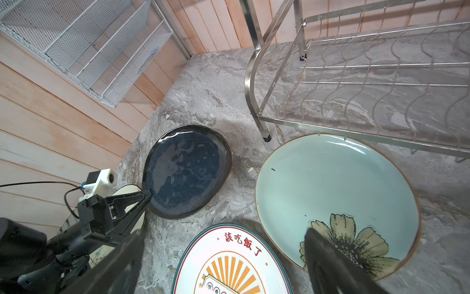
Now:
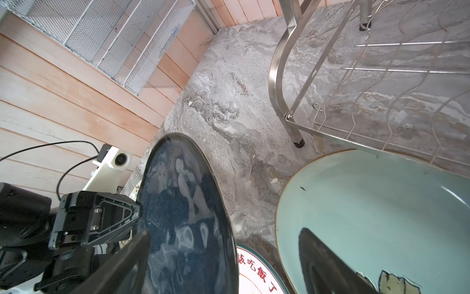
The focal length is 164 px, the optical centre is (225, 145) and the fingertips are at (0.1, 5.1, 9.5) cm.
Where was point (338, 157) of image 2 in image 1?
[296, 142]
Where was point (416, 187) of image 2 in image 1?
[344, 154]
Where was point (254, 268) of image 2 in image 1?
[240, 241]
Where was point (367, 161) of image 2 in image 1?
[315, 143]
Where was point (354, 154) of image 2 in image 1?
[305, 139]
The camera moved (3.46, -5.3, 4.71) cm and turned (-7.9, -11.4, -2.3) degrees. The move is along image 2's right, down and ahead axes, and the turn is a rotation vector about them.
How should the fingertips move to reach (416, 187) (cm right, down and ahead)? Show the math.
Same point in image 1: (344, 154)
Lens distortion: small
Corrected for the turn = (344, 154) rotated by (7.9, 11.4, 2.3) degrees = (403, 137)
Disparity in y = 137 − 187 = -50 px
Pixels from centre = 137 − 145 = -8 px
Depth = (focal length × move down − pixels from centre × move ahead) ÷ disparity = (164 × (-5.3) − (-8) × 4.71) ÷ (-50) = (-869.2 − (-37.68)) ÷ (-50) = -831.52 ÷ (-50) = 16.6 cm
Right of the camera ≈ 19.3 cm
Down from the camera ≈ 4.0 cm
Offset = (right, down, depth) − fingertips = (19.3, 4.0, 16.6) − (0.1, 5.1, 9.5) = (19.2, -1.1, 7.1) cm
Between the fingers? no
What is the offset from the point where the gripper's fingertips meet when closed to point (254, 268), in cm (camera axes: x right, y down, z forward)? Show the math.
Same point in image 1: (240, 241)
Lens distortion: small
Corrected for the turn = (240, 241) rotated by (7.9, 11.4, 2.3) degrees = (268, 217)
Disparity in y = 217 − 268 = -51 px
Pixels from centre = 217 − 145 = 72 px
Depth = (focal length × move down − pixels from centre × move ahead) ÷ disparity = (164 × (-5.3) − 72 × 4.71) ÷ (-51) = (-869.2 − 339.12) ÷ (-51) = -1208.32 ÷ (-51) = 23.7 cm
Right of the camera ≈ 4.2 cm
Down from the camera ≈ 16.6 cm
Offset = (right, down, depth) − fingertips = (4.2, 16.6, 23.7) − (0.1, 5.1, 9.5) = (4.1, 11.5, 14.2) cm
Between the fingers? no
